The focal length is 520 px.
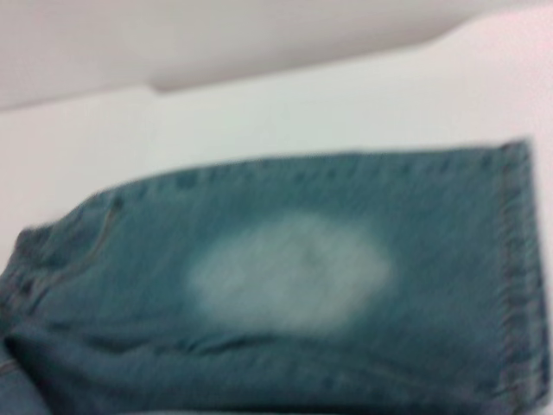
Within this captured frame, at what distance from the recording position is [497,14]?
1.469 ft

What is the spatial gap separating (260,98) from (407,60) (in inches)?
5.96

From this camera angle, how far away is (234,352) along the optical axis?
35.0 cm

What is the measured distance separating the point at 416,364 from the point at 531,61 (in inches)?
9.98

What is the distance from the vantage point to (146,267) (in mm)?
480

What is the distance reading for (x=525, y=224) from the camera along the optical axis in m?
0.346

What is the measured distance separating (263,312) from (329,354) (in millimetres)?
89

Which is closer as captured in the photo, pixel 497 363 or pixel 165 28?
pixel 497 363

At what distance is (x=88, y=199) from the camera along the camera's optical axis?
56.5 centimetres

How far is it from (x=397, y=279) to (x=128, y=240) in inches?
10.75

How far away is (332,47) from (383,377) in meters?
0.336

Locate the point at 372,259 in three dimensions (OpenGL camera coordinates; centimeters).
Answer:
(6.5, -3.7, -38.0)

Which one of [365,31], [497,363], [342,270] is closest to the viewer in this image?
[497,363]

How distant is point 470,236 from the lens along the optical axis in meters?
0.358

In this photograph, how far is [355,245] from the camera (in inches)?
15.50

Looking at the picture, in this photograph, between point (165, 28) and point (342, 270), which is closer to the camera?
point (342, 270)

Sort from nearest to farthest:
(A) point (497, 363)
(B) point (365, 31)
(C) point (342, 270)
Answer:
(A) point (497, 363), (C) point (342, 270), (B) point (365, 31)

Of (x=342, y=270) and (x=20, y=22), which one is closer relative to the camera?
(x=342, y=270)

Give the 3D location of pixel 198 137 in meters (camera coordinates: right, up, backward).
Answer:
(-0.089, 0.075, -0.551)

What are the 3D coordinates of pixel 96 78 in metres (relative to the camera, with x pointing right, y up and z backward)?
(-0.230, 0.161, -0.650)

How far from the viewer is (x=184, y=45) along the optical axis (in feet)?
1.853

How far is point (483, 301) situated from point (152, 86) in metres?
0.469

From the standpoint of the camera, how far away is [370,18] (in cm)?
48.0
